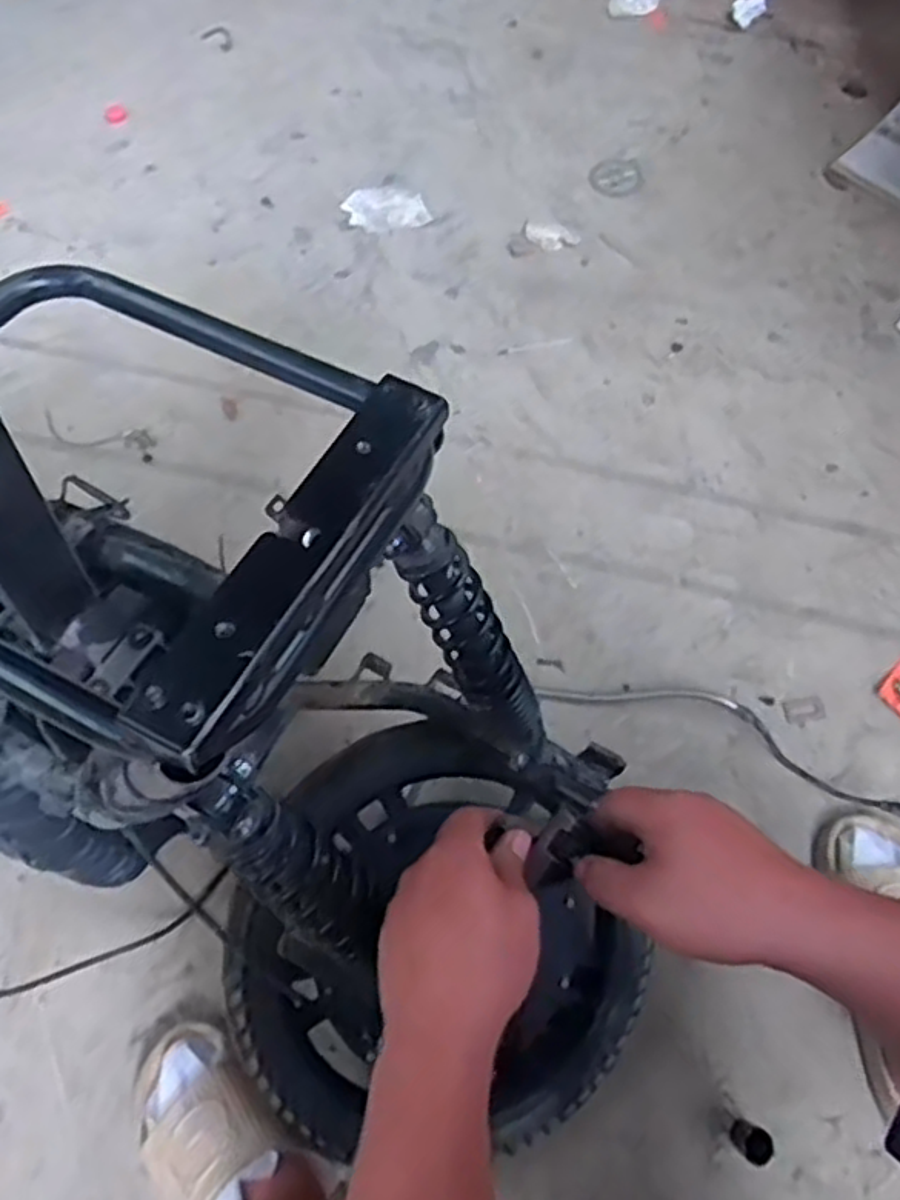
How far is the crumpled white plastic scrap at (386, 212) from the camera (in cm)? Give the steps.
Edges: (343, 214), (425, 203)
True size ≈ 12.7 cm
Apparent size = sqrt((425 - 343)^2 + (214 - 203)^2) = 83 px
Focal length ≈ 880 px
Distance from the camera = focal length * true size / apparent size = 880 * 12.7 / 83 = 134.7 cm
